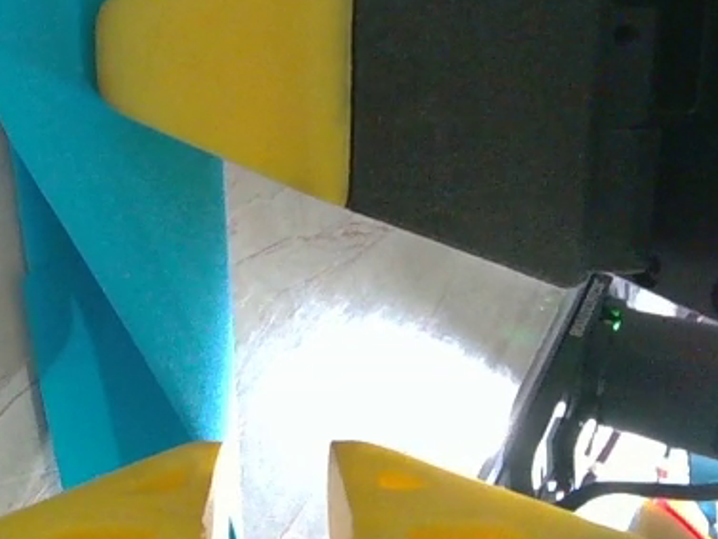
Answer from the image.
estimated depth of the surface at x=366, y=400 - 20.0 cm
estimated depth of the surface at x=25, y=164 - 9.1 cm
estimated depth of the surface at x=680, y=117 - 10.4 cm
